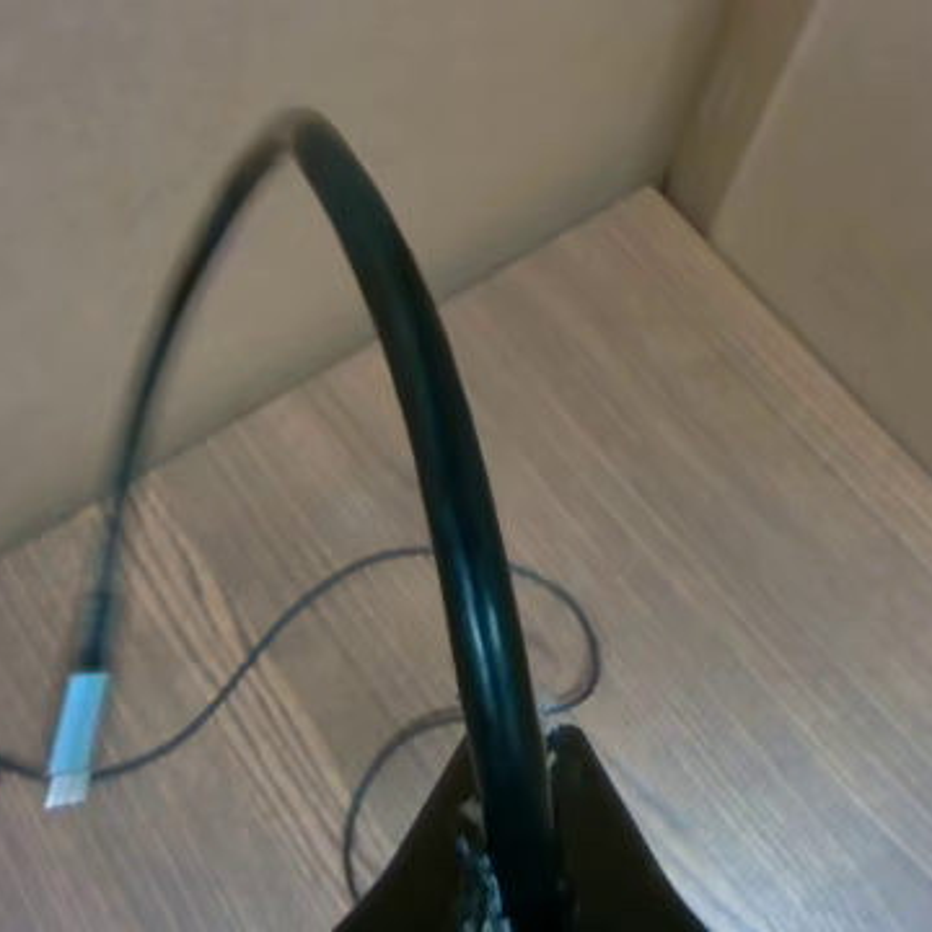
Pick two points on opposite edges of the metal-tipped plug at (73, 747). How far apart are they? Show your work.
Physical span ≈ 6.4 cm
Edges: (62, 806), (89, 672)
Apparent span = sqrt((89 - 62)^2 + (806 - 672)^2) = 137 px
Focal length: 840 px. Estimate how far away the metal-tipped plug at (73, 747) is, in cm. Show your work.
Depth = focal length * physical span / apparent span = 840 * 6.4 / 137 = 39.2 cm
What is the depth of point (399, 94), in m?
0.377
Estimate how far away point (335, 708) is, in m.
0.431
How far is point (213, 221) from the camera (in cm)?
34.9
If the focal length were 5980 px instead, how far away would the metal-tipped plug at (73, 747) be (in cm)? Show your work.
Depth = focal length * physical span / apparent span = 5980 * 6.4 / 137 = 279.4 cm
